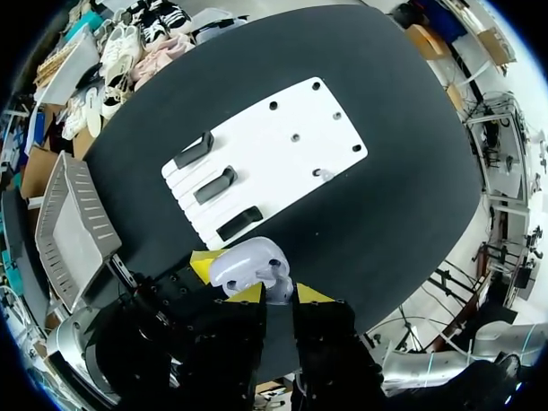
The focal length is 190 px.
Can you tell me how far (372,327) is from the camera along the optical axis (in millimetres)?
334

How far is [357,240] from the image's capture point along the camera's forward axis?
0.30m

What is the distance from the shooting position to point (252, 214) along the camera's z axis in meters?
0.24

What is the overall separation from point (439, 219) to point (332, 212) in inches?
11.59

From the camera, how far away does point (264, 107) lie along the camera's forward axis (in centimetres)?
26.0

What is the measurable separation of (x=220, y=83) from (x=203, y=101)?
43 millimetres

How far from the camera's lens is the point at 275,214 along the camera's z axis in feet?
0.94

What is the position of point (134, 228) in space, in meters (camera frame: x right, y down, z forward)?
(-0.253, 0.039, 0.275)

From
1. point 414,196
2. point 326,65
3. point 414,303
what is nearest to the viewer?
point 326,65

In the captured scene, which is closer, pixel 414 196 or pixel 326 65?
pixel 326 65

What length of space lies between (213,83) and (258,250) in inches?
11.44

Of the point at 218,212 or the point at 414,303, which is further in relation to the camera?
the point at 414,303

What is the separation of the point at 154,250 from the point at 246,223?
183 millimetres

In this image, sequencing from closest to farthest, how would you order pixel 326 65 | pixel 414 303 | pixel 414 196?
1. pixel 326 65
2. pixel 414 196
3. pixel 414 303

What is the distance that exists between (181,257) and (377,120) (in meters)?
0.42

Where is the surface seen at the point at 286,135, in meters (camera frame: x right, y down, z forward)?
(0.018, -0.105, 0.267)

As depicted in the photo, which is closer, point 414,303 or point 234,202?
point 234,202

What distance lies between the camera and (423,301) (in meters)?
1.24

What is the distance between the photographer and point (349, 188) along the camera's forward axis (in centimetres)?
29.0

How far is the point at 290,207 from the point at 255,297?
0.20 metres

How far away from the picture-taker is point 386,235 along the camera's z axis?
0.31 m

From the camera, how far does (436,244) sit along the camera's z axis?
32.2 centimetres

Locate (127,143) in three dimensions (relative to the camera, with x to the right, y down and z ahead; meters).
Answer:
(-0.270, -0.118, 0.259)
